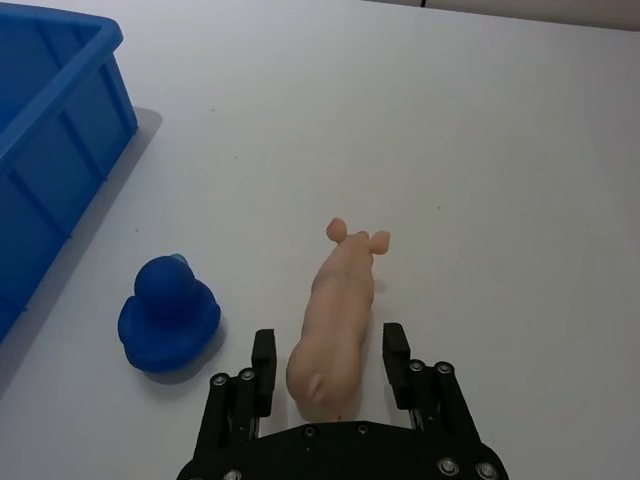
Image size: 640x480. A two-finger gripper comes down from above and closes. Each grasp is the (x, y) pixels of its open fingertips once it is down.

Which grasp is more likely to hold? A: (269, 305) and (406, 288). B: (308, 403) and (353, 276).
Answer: A

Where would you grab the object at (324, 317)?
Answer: [[287, 303], [387, 332]]

